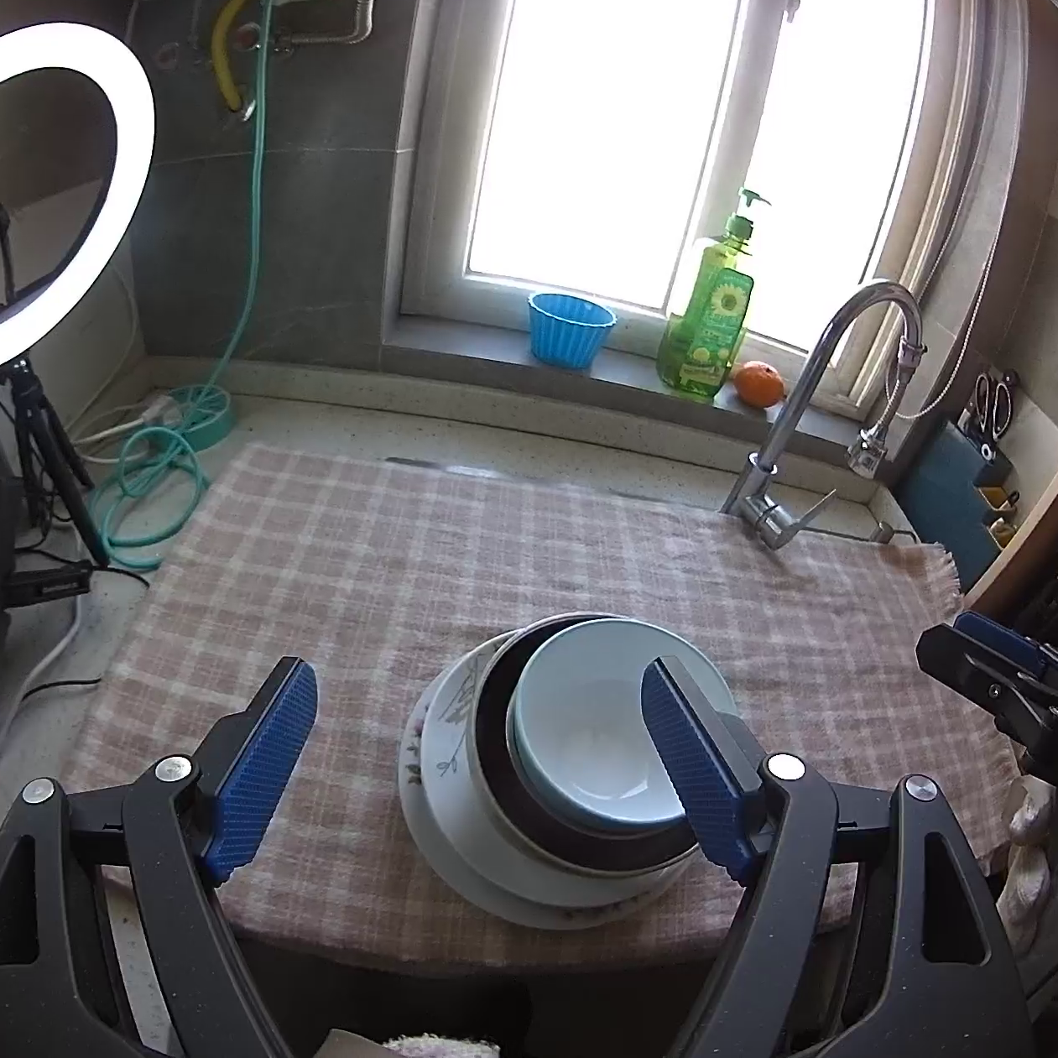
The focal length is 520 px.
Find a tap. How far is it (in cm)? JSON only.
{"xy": [775, 525], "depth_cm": 48.3}
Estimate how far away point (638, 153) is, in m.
0.526
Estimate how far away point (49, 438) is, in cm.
33.1
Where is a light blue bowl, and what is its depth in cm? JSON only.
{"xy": [570, 329], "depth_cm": 56.9}
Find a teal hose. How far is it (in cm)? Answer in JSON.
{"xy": [137, 476], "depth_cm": 48.9}
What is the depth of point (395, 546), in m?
0.434
